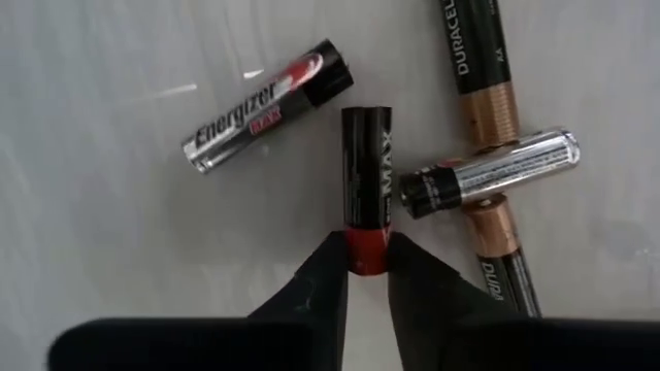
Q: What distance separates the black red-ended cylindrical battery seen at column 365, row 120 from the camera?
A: 8.6 cm
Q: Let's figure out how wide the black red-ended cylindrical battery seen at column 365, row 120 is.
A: 1.3 cm
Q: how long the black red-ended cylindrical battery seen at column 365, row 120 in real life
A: 4.7 cm
